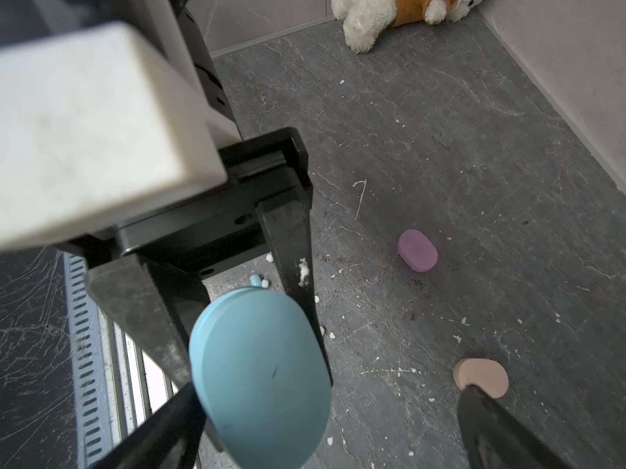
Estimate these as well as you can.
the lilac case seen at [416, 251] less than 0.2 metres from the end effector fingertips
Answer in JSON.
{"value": false}
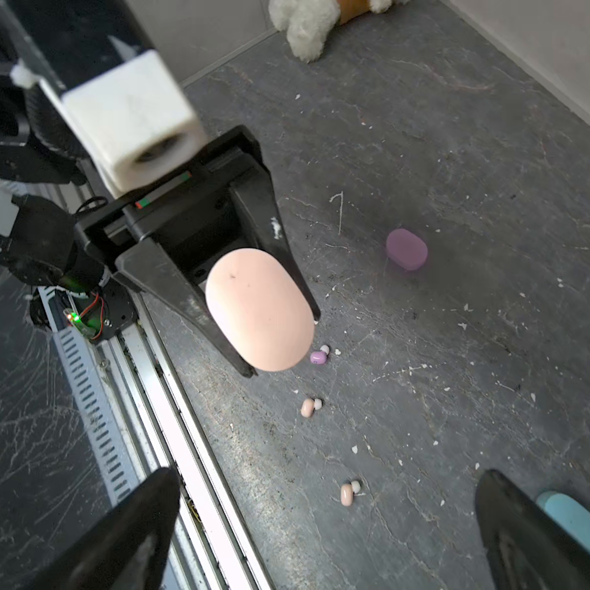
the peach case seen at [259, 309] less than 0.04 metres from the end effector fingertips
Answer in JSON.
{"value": false}
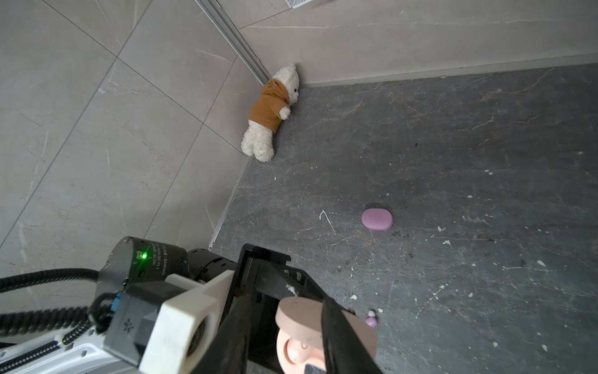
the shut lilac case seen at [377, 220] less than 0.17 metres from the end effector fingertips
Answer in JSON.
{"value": false}
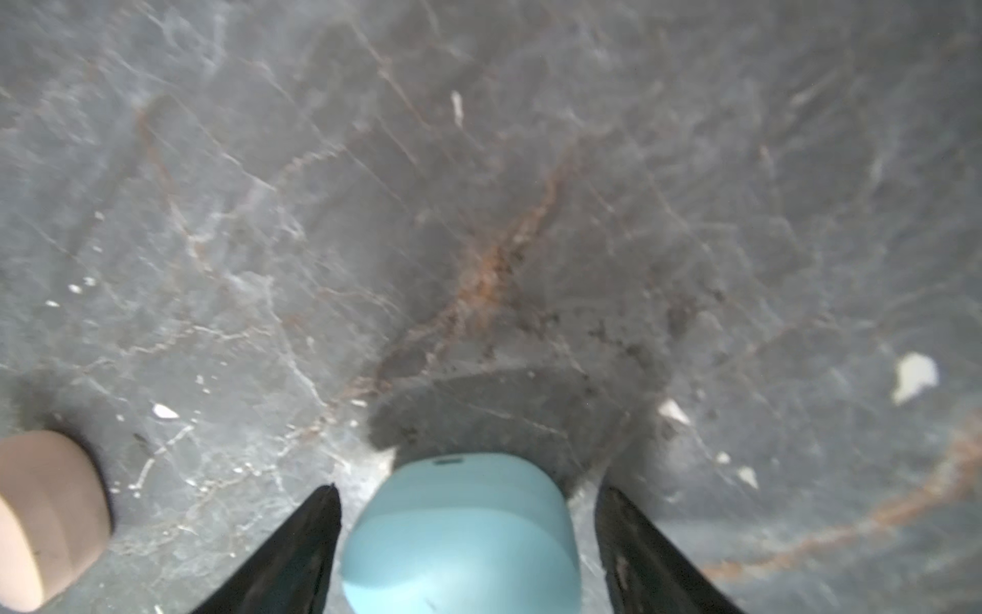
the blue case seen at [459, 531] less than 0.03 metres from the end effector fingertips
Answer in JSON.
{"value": true}
